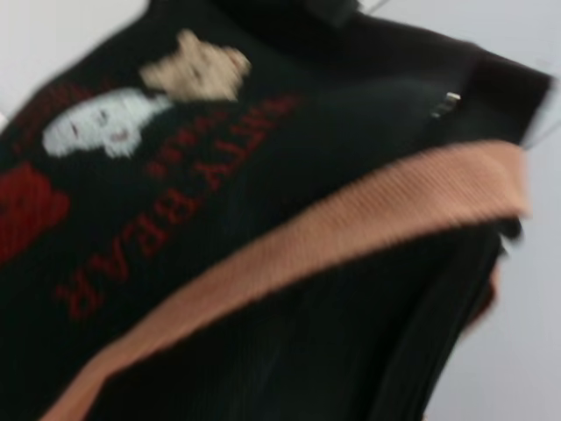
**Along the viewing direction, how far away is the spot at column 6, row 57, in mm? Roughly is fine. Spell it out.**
seven hundred three millimetres

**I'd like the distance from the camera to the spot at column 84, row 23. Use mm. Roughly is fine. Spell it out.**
six hundred ninety-three millimetres

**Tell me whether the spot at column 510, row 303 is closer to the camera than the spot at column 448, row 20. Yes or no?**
yes

